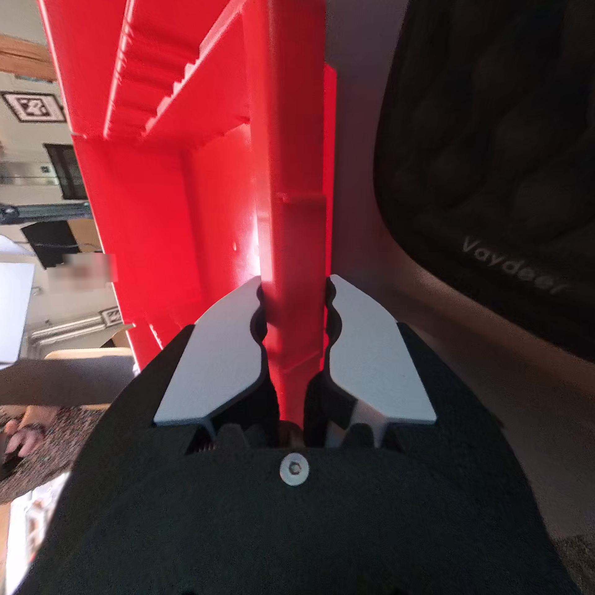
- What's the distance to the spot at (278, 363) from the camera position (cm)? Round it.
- Approximately 12 centimeters.
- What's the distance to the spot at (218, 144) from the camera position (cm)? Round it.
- Approximately 21 centimeters.
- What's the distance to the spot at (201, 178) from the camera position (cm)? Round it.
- Approximately 26 centimeters.
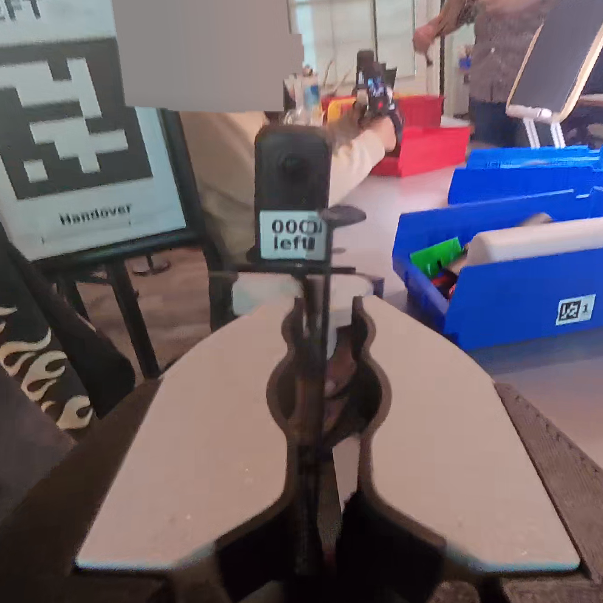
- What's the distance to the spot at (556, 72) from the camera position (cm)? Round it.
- Approximately 119 centimeters.
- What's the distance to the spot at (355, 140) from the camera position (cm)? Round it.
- Approximately 100 centimeters.
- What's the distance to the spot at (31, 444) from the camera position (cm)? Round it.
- Approximately 29 centimeters.
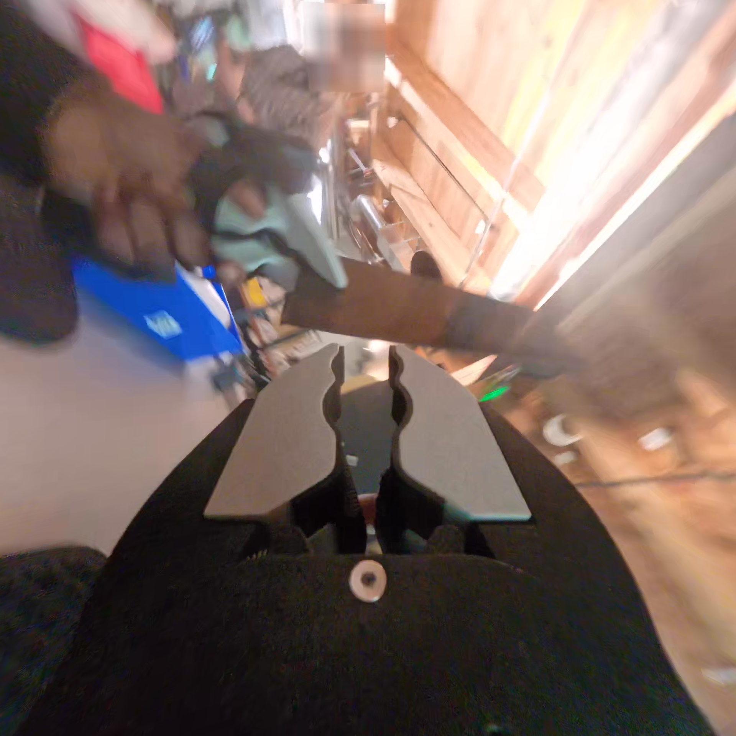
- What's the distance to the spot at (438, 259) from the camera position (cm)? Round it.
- Approximately 405 centimeters.
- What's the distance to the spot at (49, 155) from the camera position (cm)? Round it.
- Approximately 15 centimeters.
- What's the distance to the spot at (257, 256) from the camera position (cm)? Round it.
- Approximately 19 centimeters.
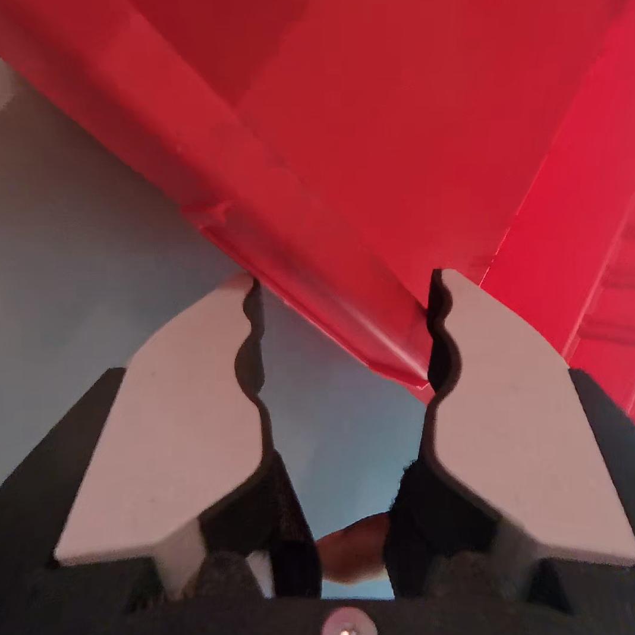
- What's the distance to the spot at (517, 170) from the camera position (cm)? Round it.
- Approximately 23 centimeters.
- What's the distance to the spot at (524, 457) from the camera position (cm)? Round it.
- Approximately 7 centimeters.
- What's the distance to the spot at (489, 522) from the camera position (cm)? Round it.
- Approximately 6 centimeters.
